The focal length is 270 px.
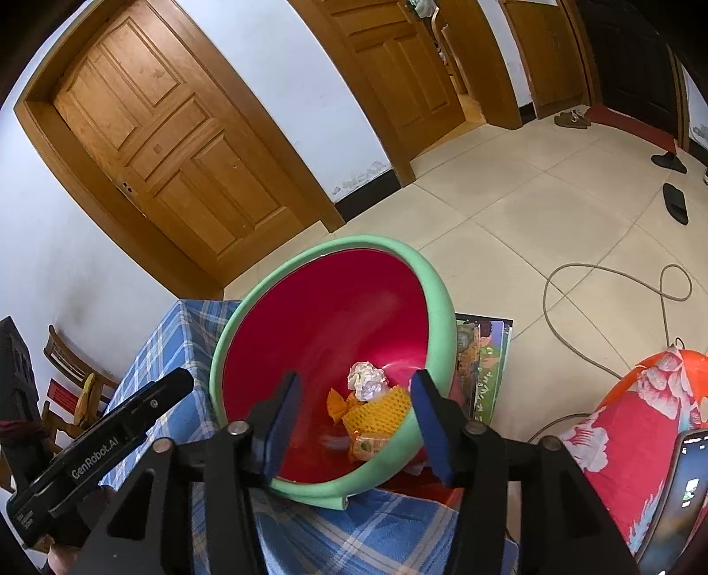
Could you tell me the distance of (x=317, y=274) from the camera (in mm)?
306

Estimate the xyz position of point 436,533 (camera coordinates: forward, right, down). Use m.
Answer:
(0.133, 0.057, 0.156)

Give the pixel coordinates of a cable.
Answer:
[622, 274]

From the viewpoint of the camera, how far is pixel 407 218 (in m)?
1.139

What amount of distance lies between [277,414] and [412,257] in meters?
0.154

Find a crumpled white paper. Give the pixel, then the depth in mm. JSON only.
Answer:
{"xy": [367, 381], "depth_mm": 401}

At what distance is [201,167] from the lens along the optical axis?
43.34 inches

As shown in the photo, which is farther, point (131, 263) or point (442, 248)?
point (131, 263)

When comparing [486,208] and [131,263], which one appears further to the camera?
[131,263]

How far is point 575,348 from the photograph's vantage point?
0.514m

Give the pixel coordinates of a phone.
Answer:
[682, 487]

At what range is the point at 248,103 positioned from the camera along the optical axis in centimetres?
81.6

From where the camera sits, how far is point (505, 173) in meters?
1.016

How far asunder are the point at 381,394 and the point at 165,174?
4.885ft

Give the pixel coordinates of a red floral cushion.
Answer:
(629, 420)

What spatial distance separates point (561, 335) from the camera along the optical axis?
0.554 m

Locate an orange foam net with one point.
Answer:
[376,414]

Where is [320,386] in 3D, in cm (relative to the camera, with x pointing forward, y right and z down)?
(40.5, -5.3, 12.2)

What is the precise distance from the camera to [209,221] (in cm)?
131.3

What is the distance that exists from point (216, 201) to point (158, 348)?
46.89 inches

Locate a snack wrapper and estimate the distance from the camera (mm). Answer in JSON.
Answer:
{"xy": [367, 445], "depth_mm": 302}

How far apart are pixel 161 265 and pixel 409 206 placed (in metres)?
1.293

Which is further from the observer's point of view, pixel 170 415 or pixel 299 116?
pixel 299 116
